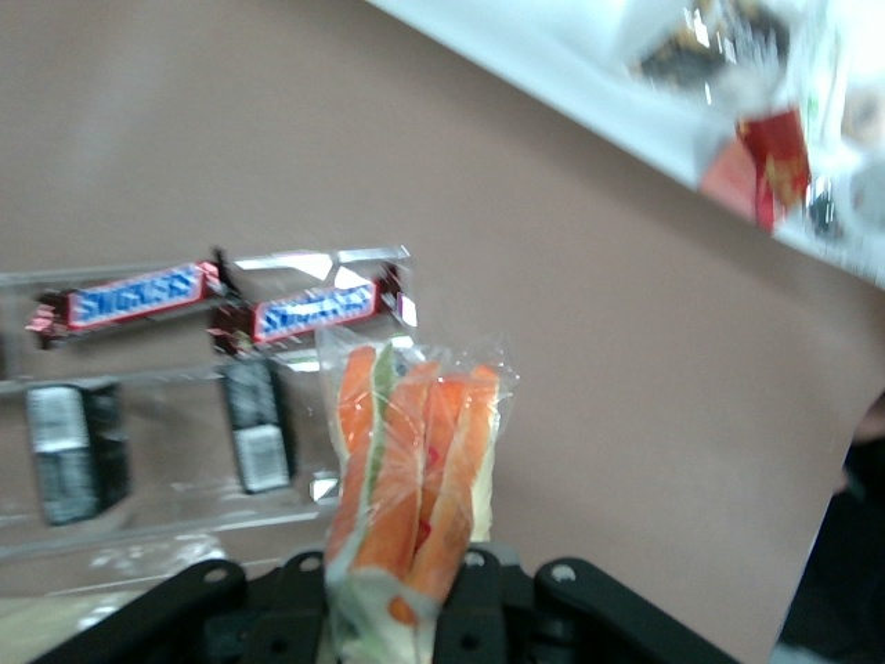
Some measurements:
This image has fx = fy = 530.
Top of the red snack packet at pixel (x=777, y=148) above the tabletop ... 4.5 centimeters
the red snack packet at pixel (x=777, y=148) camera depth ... 46.3 centimeters
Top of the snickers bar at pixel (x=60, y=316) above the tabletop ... 5.1 centimeters
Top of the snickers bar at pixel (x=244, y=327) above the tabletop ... 5.0 centimeters
